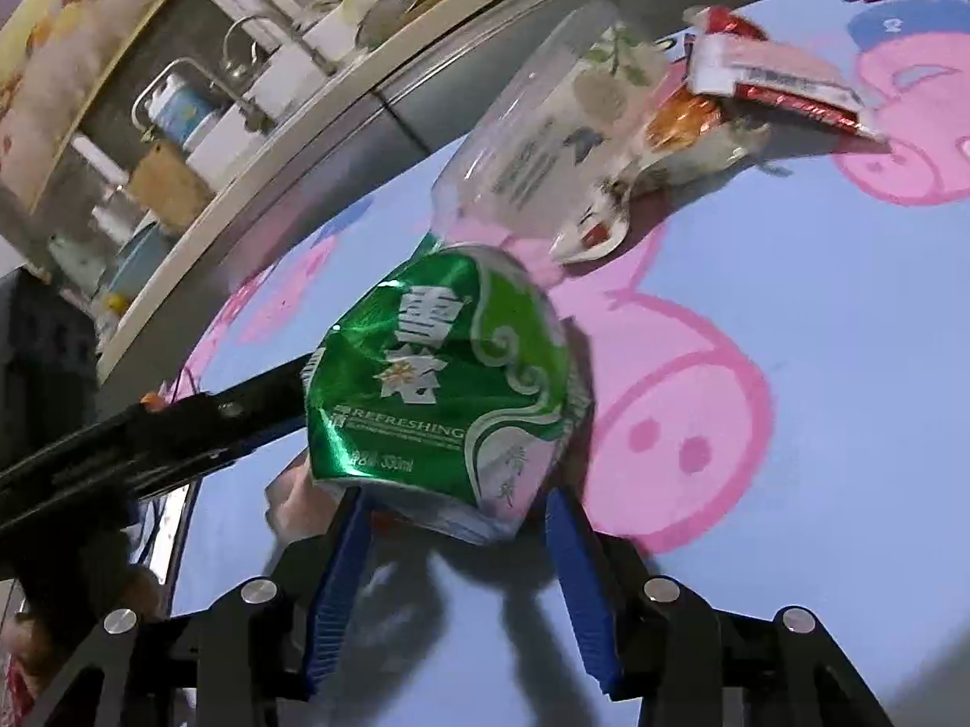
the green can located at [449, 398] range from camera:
130 mm
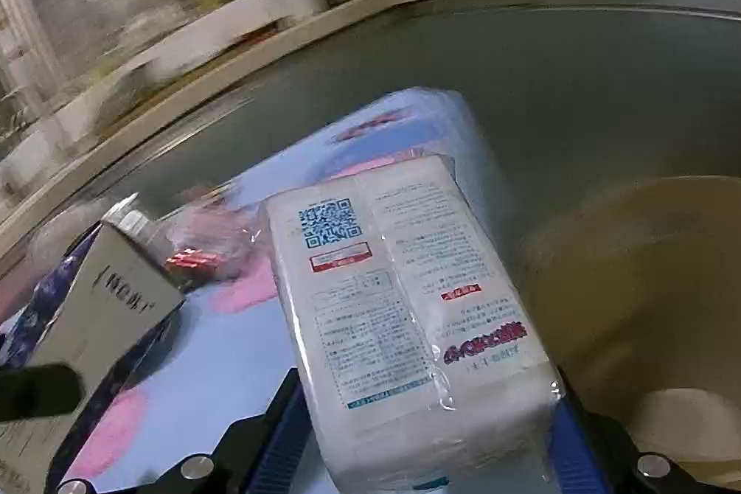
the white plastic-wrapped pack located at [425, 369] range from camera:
95 mm
